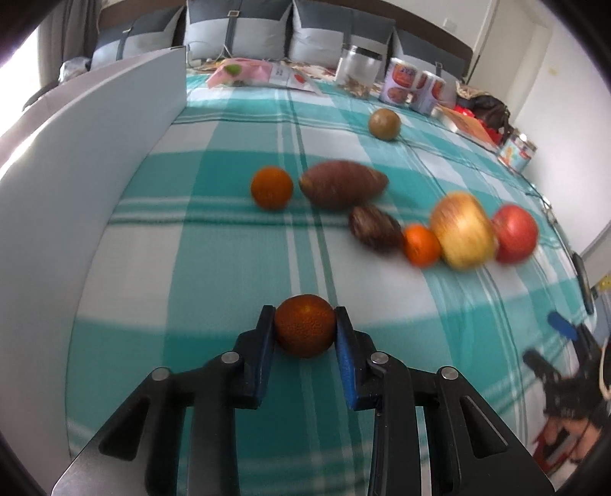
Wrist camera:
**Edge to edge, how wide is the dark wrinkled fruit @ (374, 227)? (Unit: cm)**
It's about 4.6 cm across.

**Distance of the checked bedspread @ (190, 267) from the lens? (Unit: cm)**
The depth is 13.7 cm.

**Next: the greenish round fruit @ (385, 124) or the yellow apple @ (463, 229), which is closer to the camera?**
Looks like the yellow apple.

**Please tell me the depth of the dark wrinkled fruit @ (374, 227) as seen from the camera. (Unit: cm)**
Roughly 15.3 cm.

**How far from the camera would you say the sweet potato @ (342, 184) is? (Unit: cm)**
Approximately 16.4 cm.

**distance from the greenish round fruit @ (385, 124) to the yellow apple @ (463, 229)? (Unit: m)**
Close to 0.205 m.

